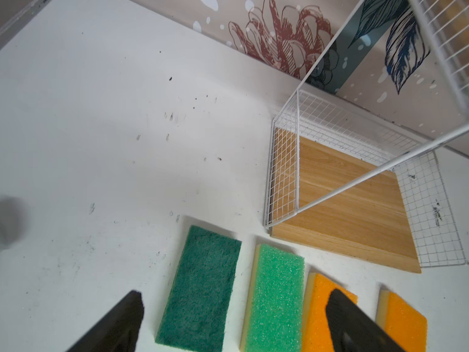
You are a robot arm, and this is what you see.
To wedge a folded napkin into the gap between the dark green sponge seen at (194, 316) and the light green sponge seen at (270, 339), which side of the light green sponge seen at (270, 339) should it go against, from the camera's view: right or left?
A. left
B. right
A
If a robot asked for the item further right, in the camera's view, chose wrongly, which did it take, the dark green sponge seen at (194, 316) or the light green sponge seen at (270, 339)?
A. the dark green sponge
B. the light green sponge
A
